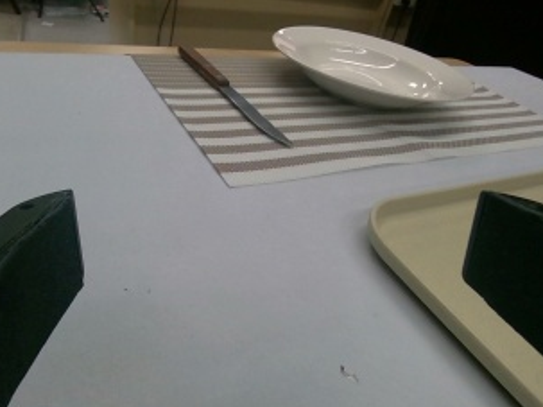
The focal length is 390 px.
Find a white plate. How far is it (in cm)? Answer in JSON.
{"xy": [364, 67], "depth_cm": 46.8}
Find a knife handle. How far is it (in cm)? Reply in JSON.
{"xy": [192, 58], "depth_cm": 40.2}
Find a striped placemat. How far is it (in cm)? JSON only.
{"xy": [346, 137], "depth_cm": 32.9}
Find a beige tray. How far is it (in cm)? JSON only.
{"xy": [420, 228], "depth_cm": 23.4}
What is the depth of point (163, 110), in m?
0.313
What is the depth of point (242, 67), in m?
0.432
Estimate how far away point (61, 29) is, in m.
2.576
